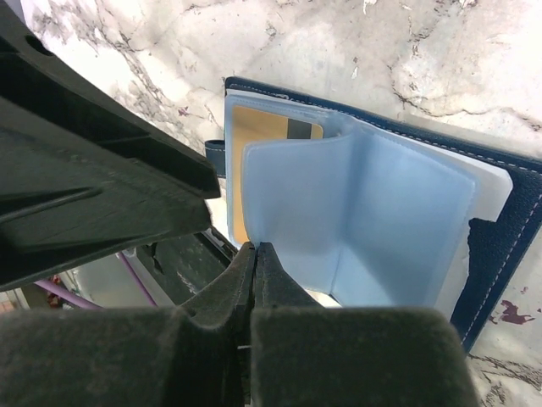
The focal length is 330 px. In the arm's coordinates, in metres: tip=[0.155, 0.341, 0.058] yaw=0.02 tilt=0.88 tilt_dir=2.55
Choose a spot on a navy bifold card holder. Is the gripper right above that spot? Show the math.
Navy bifold card holder: pixel (500, 243)
Where the gripper would land: (321, 218)
Offset right in the picture: about 0.080 m
Offset up in the picture: about 0.016 m (as if seen from straight overhead; perspective puts the point's pixel below the landing spot)
Picture right, in the arm's axes = (cos(yaw), sin(yaw)) = (cos(0.02), sin(0.02)) = (1.000, 0.020)
Picture up, in the arm's axes = (-sin(yaw), cos(yaw)) = (-0.020, 1.000)
Move = offset right * picture right + offset up * picture up = 0.080 * (1.000, 0.020) + 0.016 * (-0.020, 1.000) = (0.080, 0.018) m
New position = tip + move = (0.155, 0.341) + (0.080, 0.018) = (0.235, 0.359) m
Length of the move = sqrt(0.080^2 + 0.018^2) = 0.082 m
Lined up (within 0.02 m)? 0.082 >= 0.02, so no
